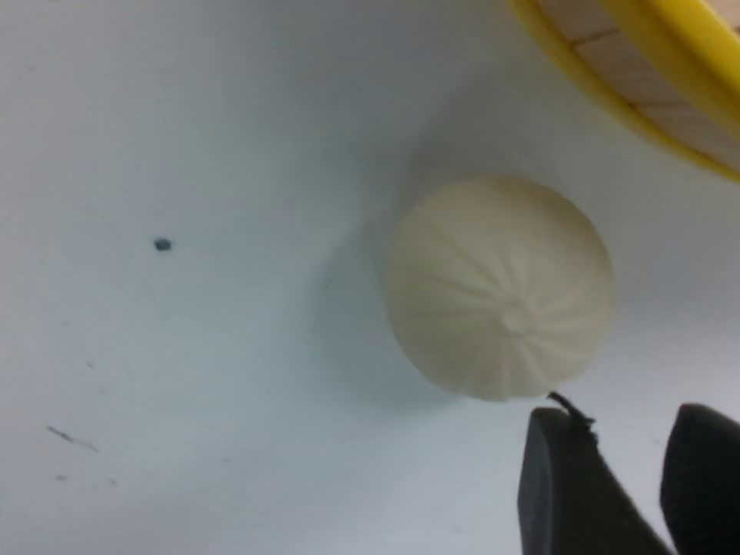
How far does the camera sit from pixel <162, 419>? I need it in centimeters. 19.0 cm
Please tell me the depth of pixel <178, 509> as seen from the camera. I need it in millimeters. 196 mm
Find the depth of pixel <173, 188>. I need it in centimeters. 17.7 cm
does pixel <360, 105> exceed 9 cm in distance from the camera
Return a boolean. True
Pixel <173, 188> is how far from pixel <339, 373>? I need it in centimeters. 6.5 cm
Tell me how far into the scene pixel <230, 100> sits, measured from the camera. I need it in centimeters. 17.3 cm
